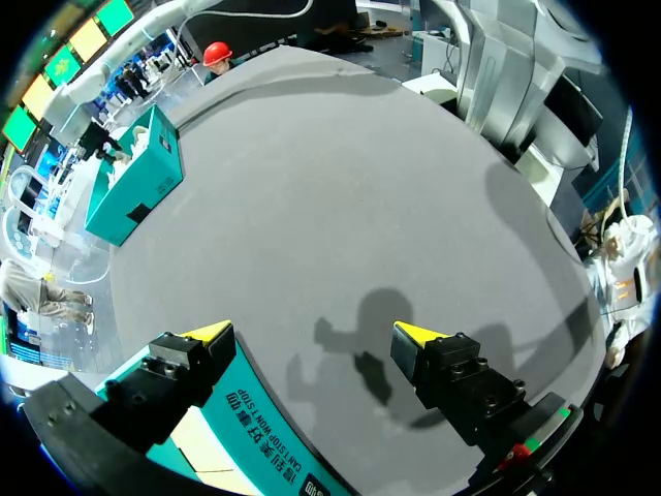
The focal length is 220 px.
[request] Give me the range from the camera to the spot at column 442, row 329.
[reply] roughly 0.249 m
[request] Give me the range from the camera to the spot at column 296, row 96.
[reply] roughly 0.476 m
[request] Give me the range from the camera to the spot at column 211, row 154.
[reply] roughly 0.454 m
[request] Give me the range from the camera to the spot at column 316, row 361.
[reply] roughly 0.266 m
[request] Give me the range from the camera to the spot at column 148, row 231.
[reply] roughly 0.412 m
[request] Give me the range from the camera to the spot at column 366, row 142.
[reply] roughly 0.376 m
